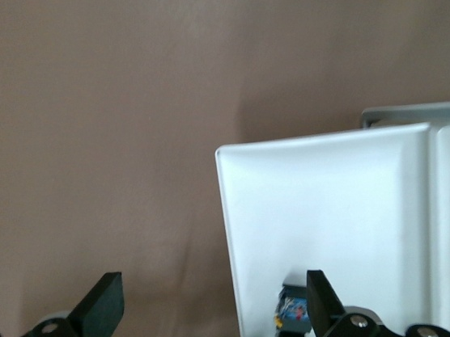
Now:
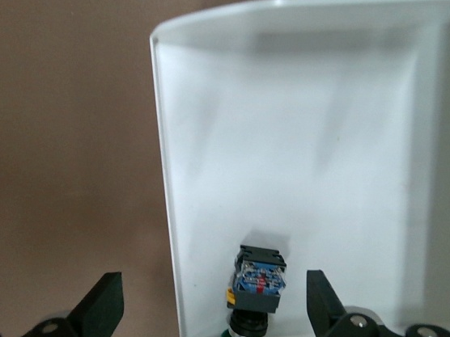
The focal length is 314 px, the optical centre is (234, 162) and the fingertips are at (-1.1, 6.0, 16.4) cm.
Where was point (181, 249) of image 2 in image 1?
[241, 288]
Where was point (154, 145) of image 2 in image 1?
[217, 216]
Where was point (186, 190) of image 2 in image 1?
[243, 247]
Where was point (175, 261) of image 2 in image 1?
[237, 296]
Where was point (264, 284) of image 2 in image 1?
[301, 312]
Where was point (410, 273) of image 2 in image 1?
[409, 296]
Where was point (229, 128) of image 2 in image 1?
[270, 205]
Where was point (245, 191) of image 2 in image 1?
[284, 246]
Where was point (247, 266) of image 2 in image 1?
[289, 301]
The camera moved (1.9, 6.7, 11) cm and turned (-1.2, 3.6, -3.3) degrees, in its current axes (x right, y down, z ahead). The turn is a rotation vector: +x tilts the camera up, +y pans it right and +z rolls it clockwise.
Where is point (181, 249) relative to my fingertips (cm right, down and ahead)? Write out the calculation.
Match in image 1: (241, 288)
Lens distortion: small
With the camera's turn undone = (241, 288) rotated by (1.2, -3.6, 3.3) degrees = (214, 280)
Disparity in x = 214 - 181 = 33 px
Pixels from centre = 214 - 234 = -20 px
Depth = (focal length × move right - pixels from centre × move ahead) / disparity = (314 × 1.9 - (-20) × 11) / 33 = (596.6 - (-220)) / 33 = 816.6 / 33 = 24.7 cm
Right of the camera = (x - centre x) × depth / focal length = (181 - 234) × 24.7 / 314 = -4.2 cm
Down from the camera = (y - centre y) × depth / focal length = (249 - 162) × 24.7 / 314 = 6.8 cm
Offset = (right, down, depth) - fingertips = (-4.2, 6.8, 24.7) - (-1.1, 6.0, 16.4) = (-3.1, 0.8, 8.3) cm
Between the fingers? no
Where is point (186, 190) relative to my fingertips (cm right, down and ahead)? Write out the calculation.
Match in image 1: (243, 247)
Lens distortion: small
With the camera's turn undone = (243, 247) rotated by (1.2, -3.6, 3.3) degrees = (219, 240)
Disparity in y = 240 - 190 = 50 px
Pixels from centre = 240 - 162 = 78 px
Depth = (focal length × move down - pixels from centre × move ahead) / disparity = (314 × 6.7 - 78 × 11) / 50 = (2103.8 - 858) / 50 = 1245.8 / 50 = 24.9 cm
Right of the camera = (x - centre x) × depth / focal length = (186 - 234) × 24.9 / 314 = -3.8 cm
Down from the camera = (y - centre y) × depth / focal length = (190 - 162) × 24.9 / 314 = 2.2 cm
Offset = (right, down, depth) - fingertips = (-3.8, 2.2, 24.9) - (-1.1, 6.0, 16.4) = (-2.7, -3.8, 8.5) cm
Between the fingers? no
